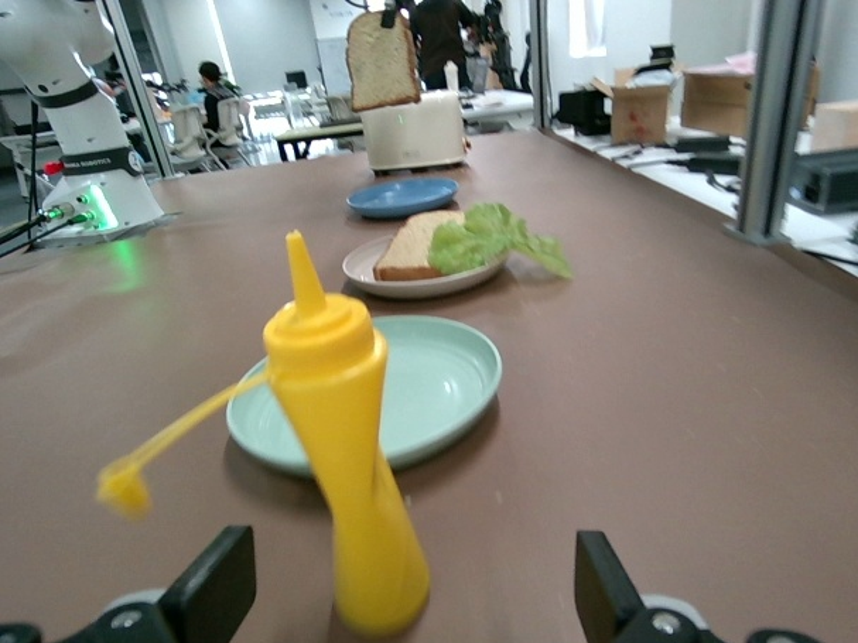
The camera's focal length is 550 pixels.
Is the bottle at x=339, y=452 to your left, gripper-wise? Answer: Yep.
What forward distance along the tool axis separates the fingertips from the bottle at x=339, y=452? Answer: 39 mm.
